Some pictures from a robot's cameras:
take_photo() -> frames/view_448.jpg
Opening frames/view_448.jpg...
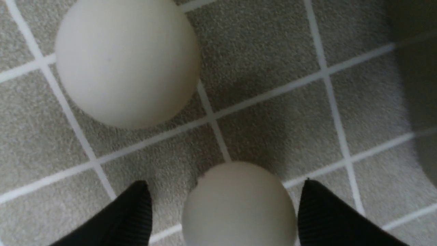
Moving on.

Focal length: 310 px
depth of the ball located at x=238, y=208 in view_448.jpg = 9 centimetres
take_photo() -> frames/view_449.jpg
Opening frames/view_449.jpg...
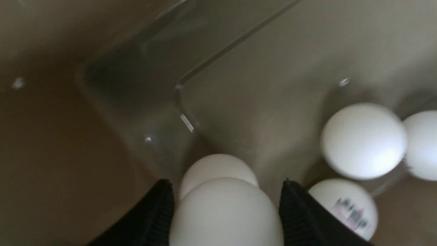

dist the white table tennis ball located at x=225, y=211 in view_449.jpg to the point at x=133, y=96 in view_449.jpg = 8 centimetres
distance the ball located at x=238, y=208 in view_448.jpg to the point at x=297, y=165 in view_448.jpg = 5 centimetres
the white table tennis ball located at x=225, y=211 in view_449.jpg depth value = 10 centimetres
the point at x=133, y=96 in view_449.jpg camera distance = 16 centimetres
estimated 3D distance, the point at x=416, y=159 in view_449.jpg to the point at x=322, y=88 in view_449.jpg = 7 centimetres
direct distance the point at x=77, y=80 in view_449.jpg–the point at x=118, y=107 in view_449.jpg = 2 centimetres
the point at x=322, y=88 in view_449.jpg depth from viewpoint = 18 centimetres
